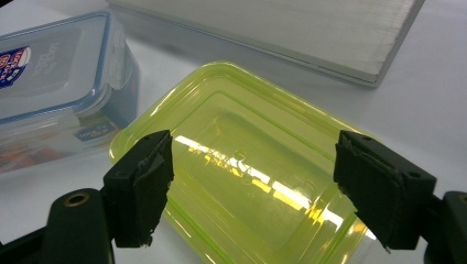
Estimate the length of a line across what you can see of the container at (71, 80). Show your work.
True size ≈ 12.6 cm
Edge pixels: (45, 24), (77, 153)
Size in pixels = sqrt((77 - 45)^2 + (153 - 24)^2) = 133 px
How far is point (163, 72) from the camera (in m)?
0.273
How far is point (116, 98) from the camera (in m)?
0.206
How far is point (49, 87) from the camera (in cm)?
18.5
